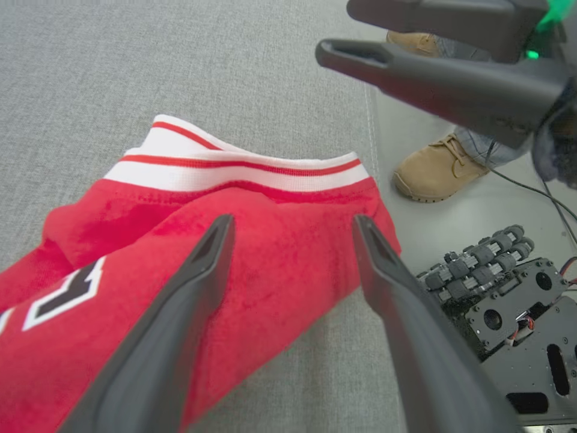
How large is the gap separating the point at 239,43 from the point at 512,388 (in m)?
0.47

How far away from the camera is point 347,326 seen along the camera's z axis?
0.16 m

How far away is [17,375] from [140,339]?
4.3 centimetres

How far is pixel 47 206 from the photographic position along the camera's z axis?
0.15m

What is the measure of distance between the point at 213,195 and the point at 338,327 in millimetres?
97

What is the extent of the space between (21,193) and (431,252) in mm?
582

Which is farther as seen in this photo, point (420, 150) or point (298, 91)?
point (420, 150)

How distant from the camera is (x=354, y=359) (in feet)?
0.51

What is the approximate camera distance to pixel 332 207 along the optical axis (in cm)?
14.2

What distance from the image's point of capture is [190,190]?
0.390 feet

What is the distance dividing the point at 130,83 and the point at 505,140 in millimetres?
210

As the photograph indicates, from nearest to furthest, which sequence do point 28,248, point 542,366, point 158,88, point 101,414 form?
point 101,414, point 28,248, point 158,88, point 542,366

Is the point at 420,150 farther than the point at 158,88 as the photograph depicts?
Yes

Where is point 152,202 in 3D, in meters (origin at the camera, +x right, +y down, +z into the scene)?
(-0.052, -0.005, 0.111)

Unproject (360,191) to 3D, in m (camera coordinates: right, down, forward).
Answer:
(0.039, -0.013, 0.158)

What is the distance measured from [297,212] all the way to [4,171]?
16.2cm

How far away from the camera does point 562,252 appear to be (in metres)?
0.59

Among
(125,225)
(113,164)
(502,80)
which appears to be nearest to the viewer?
(502,80)

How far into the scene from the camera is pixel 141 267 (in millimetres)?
95

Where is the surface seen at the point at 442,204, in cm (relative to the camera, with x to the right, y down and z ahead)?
(31.4, -2.5, 60.1)

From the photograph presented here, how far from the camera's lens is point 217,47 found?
0.22 metres

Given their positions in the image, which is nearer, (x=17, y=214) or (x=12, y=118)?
(x=17, y=214)

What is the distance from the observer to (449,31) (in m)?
0.13
